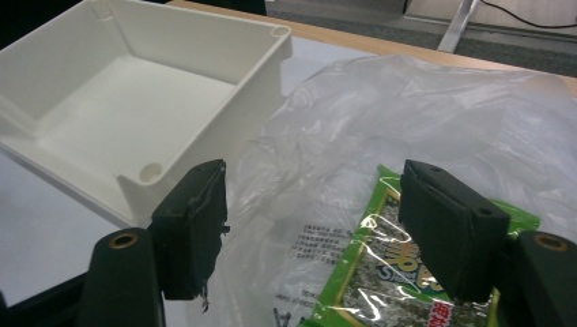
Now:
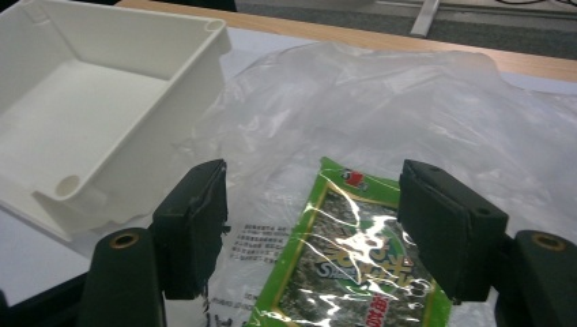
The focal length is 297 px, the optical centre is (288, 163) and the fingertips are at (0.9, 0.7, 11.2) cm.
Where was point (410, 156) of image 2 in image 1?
[464, 169]
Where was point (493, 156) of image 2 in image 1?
[556, 175]
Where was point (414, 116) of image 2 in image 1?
[479, 131]
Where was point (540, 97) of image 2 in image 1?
out of view
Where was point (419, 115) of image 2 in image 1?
[484, 131]
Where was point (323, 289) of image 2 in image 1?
[383, 290]
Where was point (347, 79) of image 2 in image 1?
[413, 92]
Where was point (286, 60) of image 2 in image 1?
[353, 69]
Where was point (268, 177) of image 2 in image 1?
[324, 180]
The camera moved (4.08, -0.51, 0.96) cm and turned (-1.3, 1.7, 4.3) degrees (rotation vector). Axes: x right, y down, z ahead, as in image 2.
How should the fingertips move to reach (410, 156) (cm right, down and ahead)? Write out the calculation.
In image 1: (464, 169)
Lens distortion: small
With the camera's turn undone = (464, 169) rotated by (1.3, -1.7, -4.3) degrees = (452, 150)
Parallax in x = 452 − 410 = 42 px
Pixels from centre = 452 − 288 = 164 px
Depth = (focal length × move right − pixels from centre × move ahead) / parallax = (297 × 4.08 − 164 × 0.96) / 42 = (1211.76 − 157.44) / 42 = 1054.32 / 42 = 25.1 cm
Right of the camera = (x − centre x) × depth / focal length = (410 − 288) × 25.1 / 297 = 10.3 cm
Down from the camera = (y − centre y) × depth / focal length = (156 − 163) × 25.1 / 297 = -0.6 cm
Offset = (right, down, depth) − fingertips = (10.3, -0.6, 25.1) − (0.9, 0.7, 11.2) = (9.4, -1.3, 13.9) cm
Between the fingers? no
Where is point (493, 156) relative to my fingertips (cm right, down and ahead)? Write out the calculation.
In image 1: (556, 175)
Lens distortion: small
With the camera's turn undone = (556, 175) rotated by (1.3, -1.7, -4.3) degrees = (540, 149)
Parallax in x = 540 − 493 = 47 px
Pixels from centre = 540 − 288 = 252 px
Depth = (focal length × move right − pixels from centre × move ahead) / parallax = (297 × 4.08 − 252 × 0.96) / 47 = (1211.76 − 241.92) / 47 = 969.84 / 47 = 20.6 cm
Right of the camera ≈ 14.4 cm
Down from the camera ≈ -0.5 cm
Offset = (right, down, depth) − fingertips = (14.4, -0.5, 20.6) − (0.9, 0.7, 11.2) = (13.5, -1.2, 9.4) cm
Between the fingers? no
